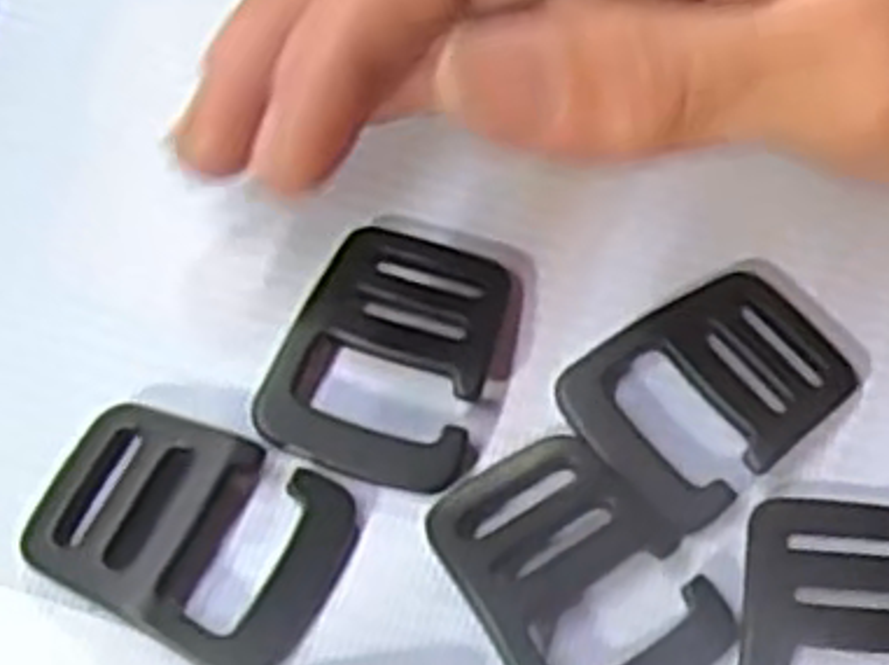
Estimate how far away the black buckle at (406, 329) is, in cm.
22.0
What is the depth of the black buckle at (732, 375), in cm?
22.0
